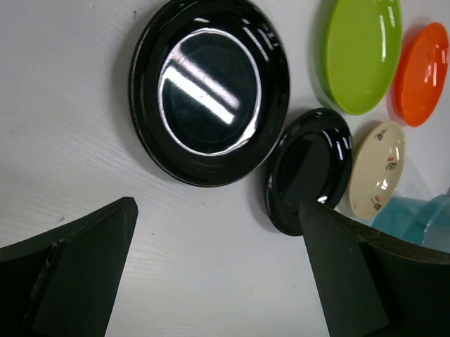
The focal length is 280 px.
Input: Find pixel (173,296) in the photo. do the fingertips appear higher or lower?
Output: higher
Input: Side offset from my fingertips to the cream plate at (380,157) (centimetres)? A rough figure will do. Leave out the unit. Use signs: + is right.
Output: 25
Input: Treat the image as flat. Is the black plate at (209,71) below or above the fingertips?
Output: above
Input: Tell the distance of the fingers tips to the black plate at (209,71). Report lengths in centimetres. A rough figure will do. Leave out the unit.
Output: 12
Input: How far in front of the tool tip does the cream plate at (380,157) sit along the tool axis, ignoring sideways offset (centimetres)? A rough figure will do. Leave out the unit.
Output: 21
